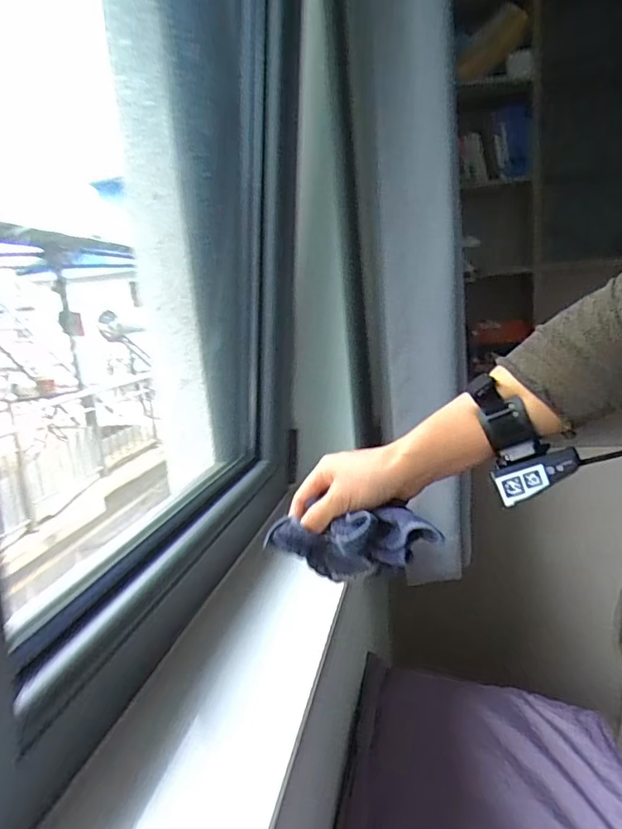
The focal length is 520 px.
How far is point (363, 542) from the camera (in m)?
0.424
